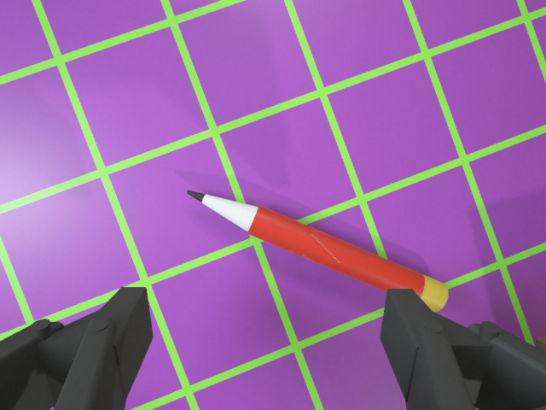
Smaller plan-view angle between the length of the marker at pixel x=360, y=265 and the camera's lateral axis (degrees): 23°
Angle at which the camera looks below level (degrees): 86°
